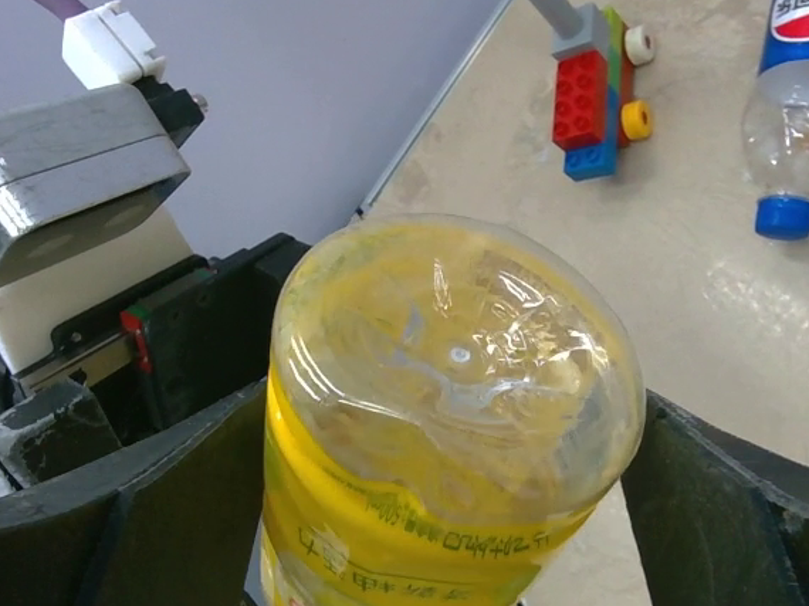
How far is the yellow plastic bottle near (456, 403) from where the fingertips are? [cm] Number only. 4.9
